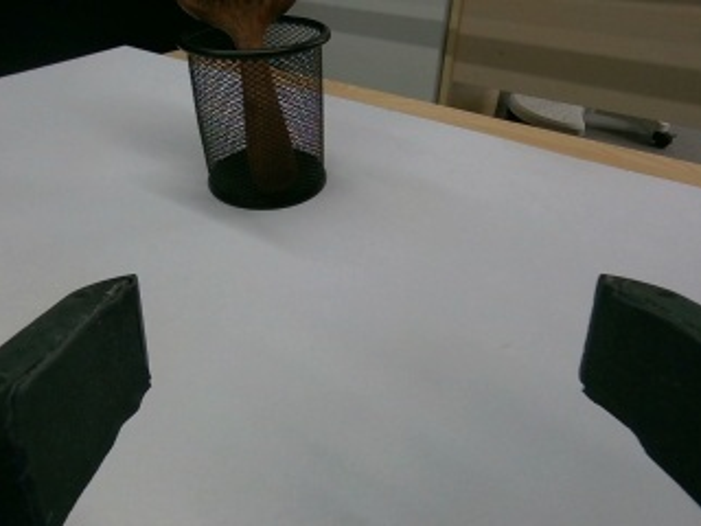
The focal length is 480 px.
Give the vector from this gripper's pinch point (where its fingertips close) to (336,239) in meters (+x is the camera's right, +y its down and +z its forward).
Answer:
(-0.011, -0.020, 0.171)

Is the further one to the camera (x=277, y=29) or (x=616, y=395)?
(x=277, y=29)

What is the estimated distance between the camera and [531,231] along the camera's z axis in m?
0.297

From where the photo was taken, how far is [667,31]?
1.140 m

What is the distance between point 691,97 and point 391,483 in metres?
1.383

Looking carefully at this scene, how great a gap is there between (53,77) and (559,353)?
57.4cm

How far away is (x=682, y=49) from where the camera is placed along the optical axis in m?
1.145

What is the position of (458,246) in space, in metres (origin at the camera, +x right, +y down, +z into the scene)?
(0.063, -0.010, 0.282)

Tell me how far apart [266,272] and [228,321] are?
40mm

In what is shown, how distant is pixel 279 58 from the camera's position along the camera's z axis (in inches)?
9.96

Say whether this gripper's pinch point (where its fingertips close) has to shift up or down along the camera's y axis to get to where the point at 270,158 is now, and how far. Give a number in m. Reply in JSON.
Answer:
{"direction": "up", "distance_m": 0.071}

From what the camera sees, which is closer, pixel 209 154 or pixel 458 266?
pixel 458 266

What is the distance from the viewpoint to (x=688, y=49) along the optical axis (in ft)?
3.735

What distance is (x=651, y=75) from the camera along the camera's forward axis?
1.207m

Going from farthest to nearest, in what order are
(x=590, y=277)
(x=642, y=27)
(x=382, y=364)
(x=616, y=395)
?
(x=642, y=27)
(x=590, y=277)
(x=382, y=364)
(x=616, y=395)

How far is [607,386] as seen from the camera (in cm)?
9.2

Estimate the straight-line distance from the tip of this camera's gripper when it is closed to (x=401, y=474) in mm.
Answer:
92

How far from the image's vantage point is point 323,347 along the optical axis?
0.217 meters

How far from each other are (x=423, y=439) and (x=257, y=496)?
65 mm

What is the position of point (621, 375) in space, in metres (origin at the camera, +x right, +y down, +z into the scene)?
(0.049, 0.020, 0.089)

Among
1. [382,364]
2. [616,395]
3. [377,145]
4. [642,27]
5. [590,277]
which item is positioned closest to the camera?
[616,395]

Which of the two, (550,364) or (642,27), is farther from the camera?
(642,27)

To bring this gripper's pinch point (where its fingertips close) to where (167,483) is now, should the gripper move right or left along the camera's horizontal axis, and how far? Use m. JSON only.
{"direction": "left", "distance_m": 0.066}

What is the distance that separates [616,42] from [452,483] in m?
1.357

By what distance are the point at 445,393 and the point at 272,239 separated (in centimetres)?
13.6

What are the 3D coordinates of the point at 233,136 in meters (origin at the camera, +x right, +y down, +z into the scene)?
(-0.070, -0.075, 0.281)

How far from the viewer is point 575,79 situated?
130.2 cm
